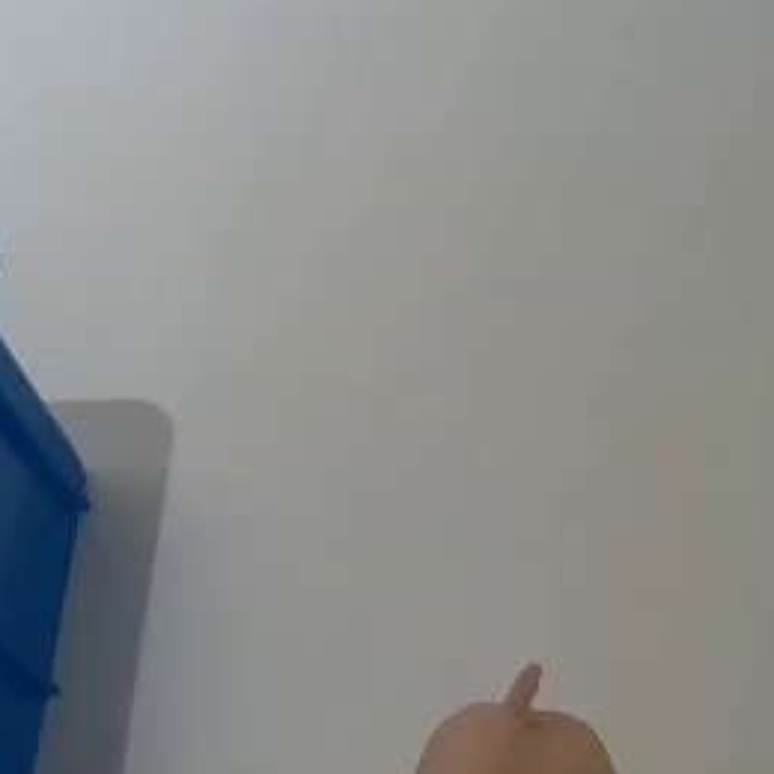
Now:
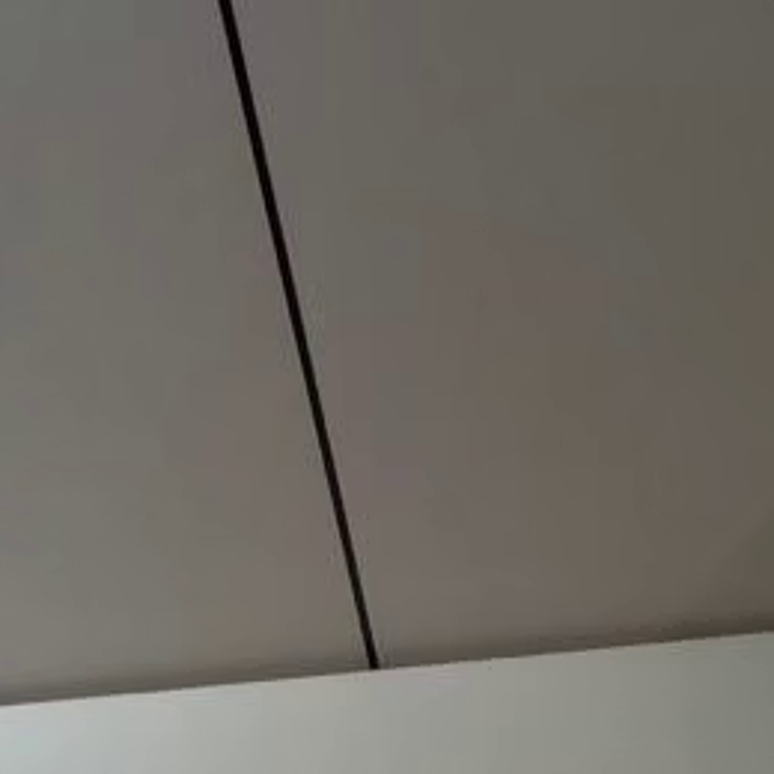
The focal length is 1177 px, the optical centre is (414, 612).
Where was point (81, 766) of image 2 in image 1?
[128, 49]
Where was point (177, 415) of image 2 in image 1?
out of view
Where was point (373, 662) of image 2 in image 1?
out of view
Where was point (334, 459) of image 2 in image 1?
out of view
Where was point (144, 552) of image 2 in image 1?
out of view
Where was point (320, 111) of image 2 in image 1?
out of view
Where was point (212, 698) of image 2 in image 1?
out of view
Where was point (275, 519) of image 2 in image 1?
out of view
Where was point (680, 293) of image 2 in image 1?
out of view
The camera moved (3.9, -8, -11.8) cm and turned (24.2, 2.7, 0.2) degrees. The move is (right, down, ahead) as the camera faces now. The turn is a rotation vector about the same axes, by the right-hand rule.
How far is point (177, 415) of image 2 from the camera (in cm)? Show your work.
Same point in image 1: out of view, so can't triangulate
Depth ≈ 48.7 cm
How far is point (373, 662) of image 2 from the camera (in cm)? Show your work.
Same point in image 1: out of view, so can't triangulate
Depth ≈ 56.2 cm
